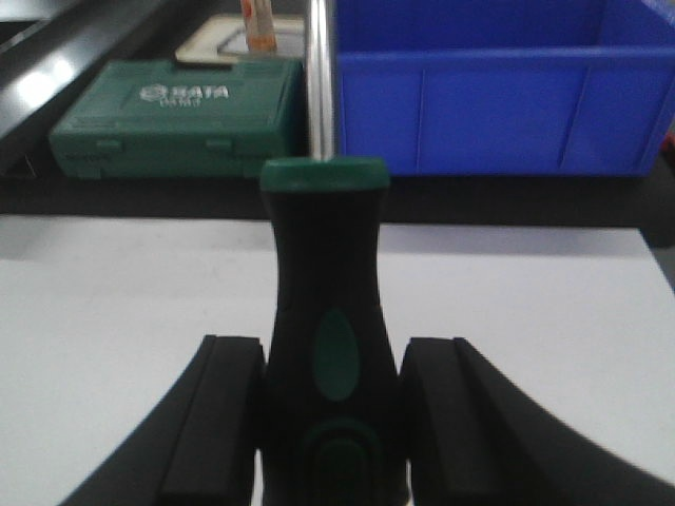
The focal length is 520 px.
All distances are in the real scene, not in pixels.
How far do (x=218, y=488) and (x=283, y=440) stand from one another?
3.0cm

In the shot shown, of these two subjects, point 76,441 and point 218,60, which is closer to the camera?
point 76,441

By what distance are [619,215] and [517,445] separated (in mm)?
709

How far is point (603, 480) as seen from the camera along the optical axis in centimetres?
6.6

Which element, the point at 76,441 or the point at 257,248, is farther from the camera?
the point at 257,248

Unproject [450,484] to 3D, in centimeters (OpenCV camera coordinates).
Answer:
(1.6, 3.6, 7.6)

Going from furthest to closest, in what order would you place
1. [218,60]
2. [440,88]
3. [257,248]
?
[218,60]
[257,248]
[440,88]

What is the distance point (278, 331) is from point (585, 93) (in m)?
0.638

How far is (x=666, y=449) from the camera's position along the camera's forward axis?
45.9 cm

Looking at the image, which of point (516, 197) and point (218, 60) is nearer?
point (516, 197)

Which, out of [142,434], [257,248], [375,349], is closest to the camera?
[142,434]

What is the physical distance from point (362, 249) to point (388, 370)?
0.025 meters

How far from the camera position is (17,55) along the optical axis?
1.099m

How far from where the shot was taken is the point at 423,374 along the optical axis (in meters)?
0.098

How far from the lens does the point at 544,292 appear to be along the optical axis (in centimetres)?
60.9

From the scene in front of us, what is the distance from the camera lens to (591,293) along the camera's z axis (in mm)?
606

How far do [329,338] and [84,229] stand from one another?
741 mm

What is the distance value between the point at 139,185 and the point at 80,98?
176mm

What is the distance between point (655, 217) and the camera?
686 mm

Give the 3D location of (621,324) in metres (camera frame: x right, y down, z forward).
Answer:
(0.308, 0.096, 0.569)

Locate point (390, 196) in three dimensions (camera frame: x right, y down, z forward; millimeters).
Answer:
(75, -55, 725)

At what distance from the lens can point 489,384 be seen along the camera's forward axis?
92 millimetres

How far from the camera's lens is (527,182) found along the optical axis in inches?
28.42
